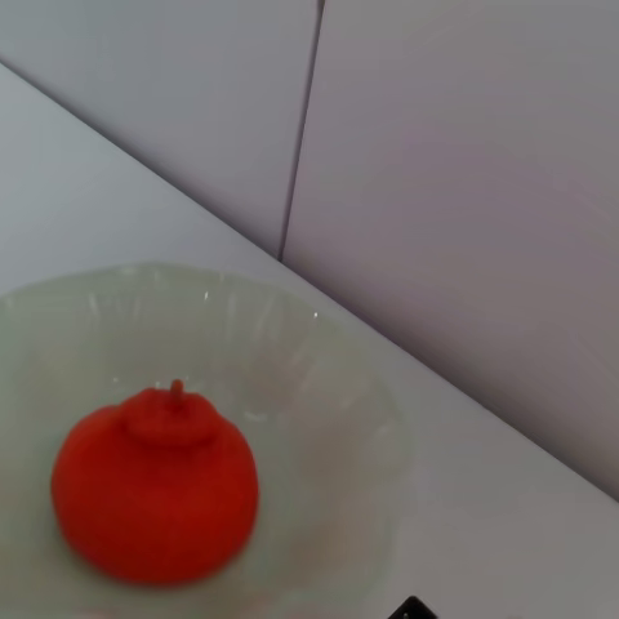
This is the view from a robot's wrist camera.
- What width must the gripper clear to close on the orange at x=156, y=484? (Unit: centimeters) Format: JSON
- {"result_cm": 8.2}
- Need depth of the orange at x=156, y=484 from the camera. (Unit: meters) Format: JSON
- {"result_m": 0.311}
